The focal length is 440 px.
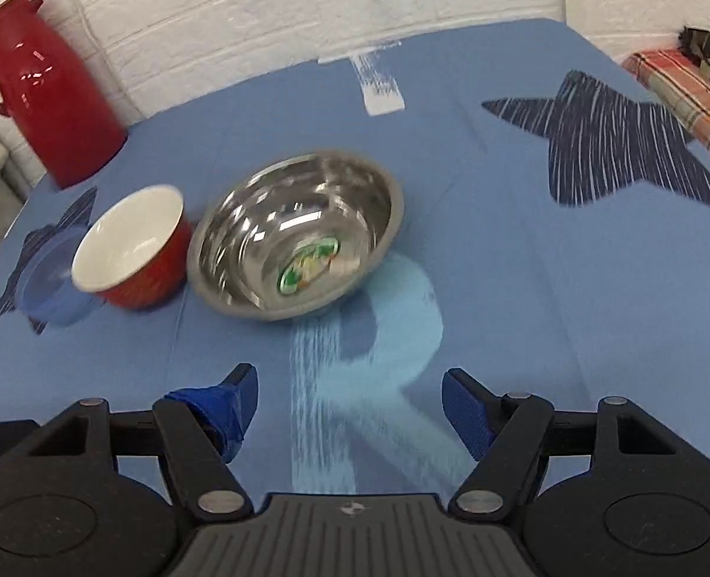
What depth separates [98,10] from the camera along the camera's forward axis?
18.02 inches

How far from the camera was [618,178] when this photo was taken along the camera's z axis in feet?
0.95

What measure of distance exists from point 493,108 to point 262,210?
0.787 feet

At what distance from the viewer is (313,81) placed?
0.51 m

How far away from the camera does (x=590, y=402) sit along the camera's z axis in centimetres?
20.4

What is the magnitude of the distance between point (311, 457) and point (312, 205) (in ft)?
0.57

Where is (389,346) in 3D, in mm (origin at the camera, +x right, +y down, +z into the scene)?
(21, 34, 258)

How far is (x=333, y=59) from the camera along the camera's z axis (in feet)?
1.79

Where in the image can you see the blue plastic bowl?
[49,286]

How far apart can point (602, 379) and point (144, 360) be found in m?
0.30

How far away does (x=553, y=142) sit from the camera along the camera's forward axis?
1.087ft

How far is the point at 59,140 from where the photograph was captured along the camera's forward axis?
1.614ft

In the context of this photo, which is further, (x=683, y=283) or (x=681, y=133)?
(x=681, y=133)

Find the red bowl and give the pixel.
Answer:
(135,254)

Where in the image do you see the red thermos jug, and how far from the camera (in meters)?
[41,88], 0.439 meters

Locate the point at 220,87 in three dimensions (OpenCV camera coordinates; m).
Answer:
(-0.201, -0.298, 0.588)

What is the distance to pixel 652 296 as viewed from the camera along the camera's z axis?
0.744 ft

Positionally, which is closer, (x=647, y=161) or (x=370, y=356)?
(x=370, y=356)

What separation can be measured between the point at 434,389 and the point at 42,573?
217 mm

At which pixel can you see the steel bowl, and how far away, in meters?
(295,240), 0.321 meters

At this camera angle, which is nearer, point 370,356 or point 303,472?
point 303,472

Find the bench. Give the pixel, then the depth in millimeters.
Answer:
[502,165], 329 millimeters
